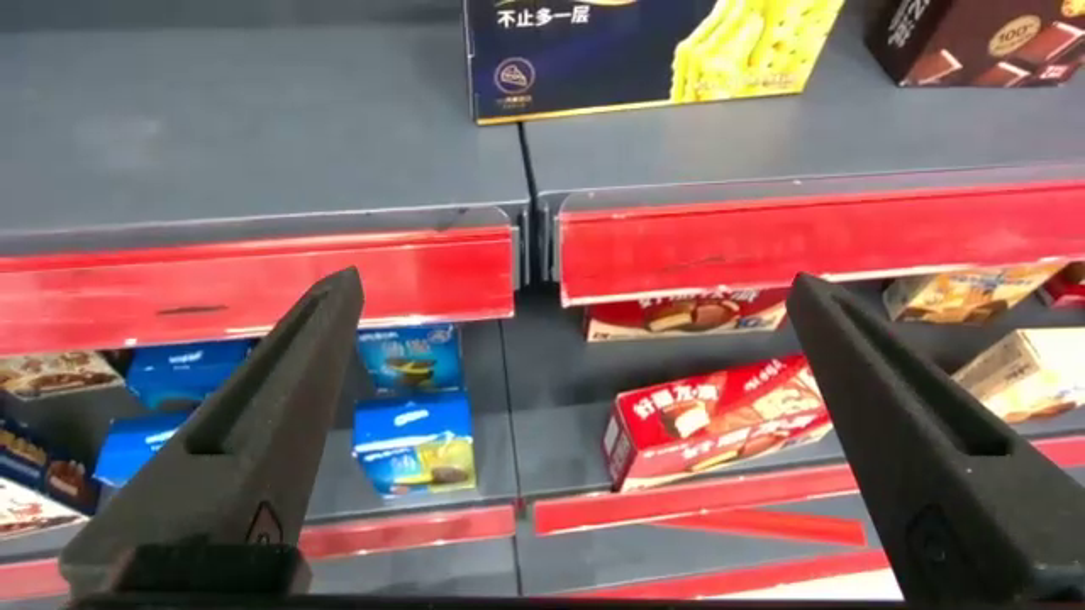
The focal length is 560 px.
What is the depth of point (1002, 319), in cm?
67.3
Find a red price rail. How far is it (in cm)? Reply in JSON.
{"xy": [860, 178], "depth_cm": 22.6}
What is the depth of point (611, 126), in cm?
24.1
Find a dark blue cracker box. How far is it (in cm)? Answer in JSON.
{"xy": [412, 431], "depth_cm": 44.9}
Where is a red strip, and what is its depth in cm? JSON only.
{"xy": [748, 522], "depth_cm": 59.6}
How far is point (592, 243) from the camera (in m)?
0.219
